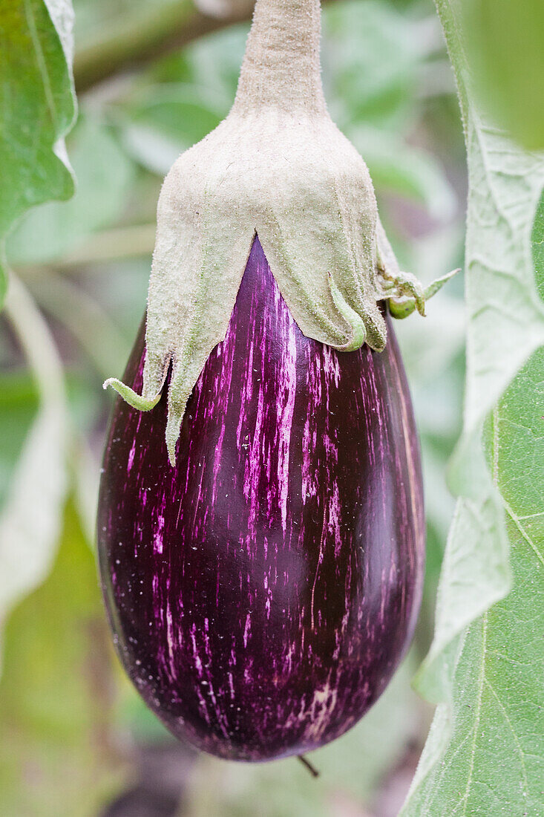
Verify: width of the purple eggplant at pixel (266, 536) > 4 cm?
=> Yes
